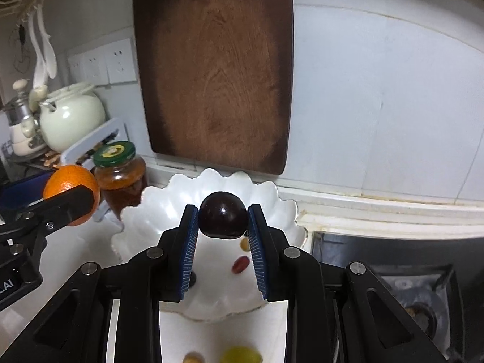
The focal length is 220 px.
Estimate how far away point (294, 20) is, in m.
0.268
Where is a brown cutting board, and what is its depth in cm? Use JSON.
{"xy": [214, 15], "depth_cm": 27.9}
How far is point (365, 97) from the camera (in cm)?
28.0
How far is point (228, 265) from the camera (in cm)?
30.7
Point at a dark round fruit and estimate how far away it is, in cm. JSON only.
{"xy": [222, 210], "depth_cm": 11.6}
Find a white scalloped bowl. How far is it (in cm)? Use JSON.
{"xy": [219, 294], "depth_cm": 26.4}
